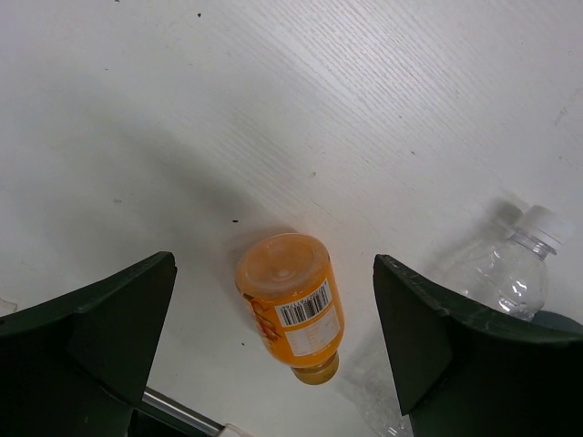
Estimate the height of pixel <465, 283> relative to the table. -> ~2.0 cm
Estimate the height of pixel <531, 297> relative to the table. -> ~6.0 cm
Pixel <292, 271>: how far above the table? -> ~5.8 cm
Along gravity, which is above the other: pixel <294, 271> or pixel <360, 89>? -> pixel <294, 271>
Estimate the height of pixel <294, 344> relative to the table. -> ~6.7 cm
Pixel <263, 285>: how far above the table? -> ~6.3 cm
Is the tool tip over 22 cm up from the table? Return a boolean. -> false
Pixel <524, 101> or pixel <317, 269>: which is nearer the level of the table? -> pixel <524, 101>
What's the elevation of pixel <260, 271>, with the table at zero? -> ~5.2 cm
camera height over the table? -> ~25.4 cm
